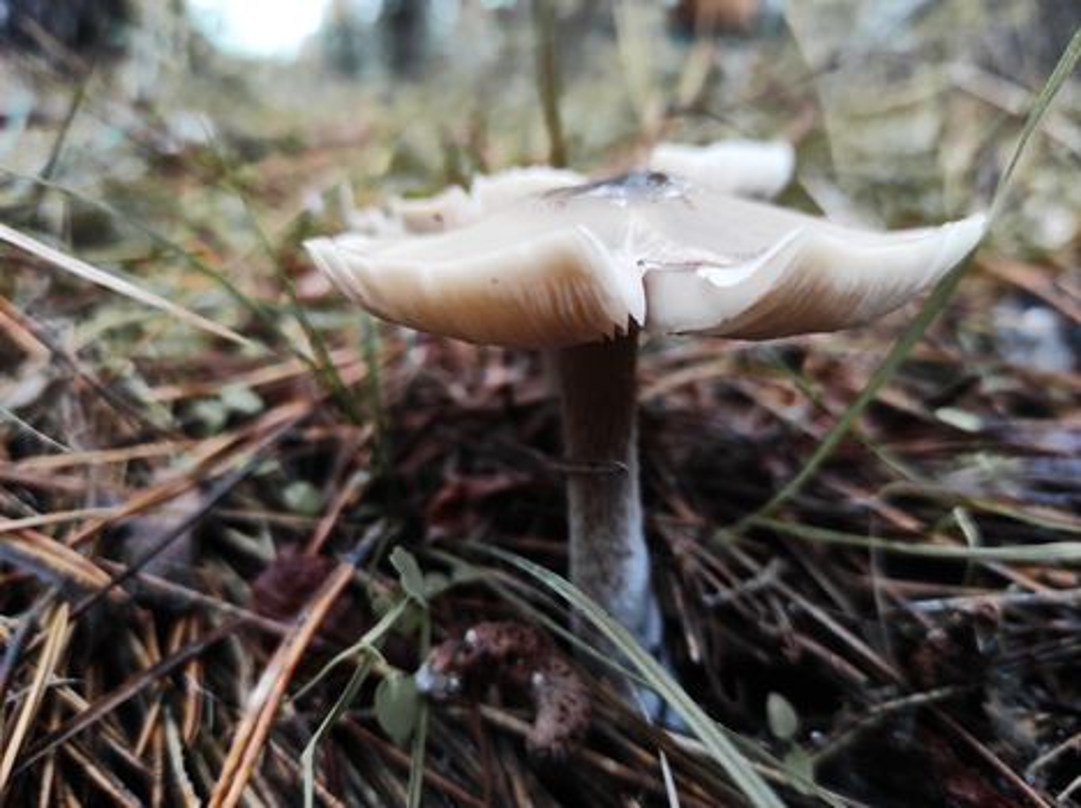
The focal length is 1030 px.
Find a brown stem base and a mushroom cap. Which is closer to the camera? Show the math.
Brown stem base: at (606, 483), depth ≈ 14.3 cm
Mushroom cap: at (640, 266), depth ≈ 11.8 cm
Depths: 11.8 < 14.3
Closer: mushroom cap
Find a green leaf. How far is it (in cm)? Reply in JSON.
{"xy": [398, 707], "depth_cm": 12.5}
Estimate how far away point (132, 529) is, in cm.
14.6
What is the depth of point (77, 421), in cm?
15.7
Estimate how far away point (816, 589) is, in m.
0.15
